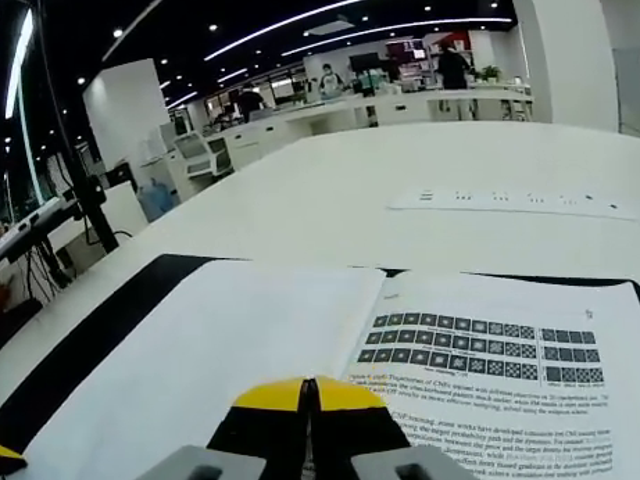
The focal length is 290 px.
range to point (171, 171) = 3111 millimetres
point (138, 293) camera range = 265 millimetres
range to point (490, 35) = 4167 millimetres
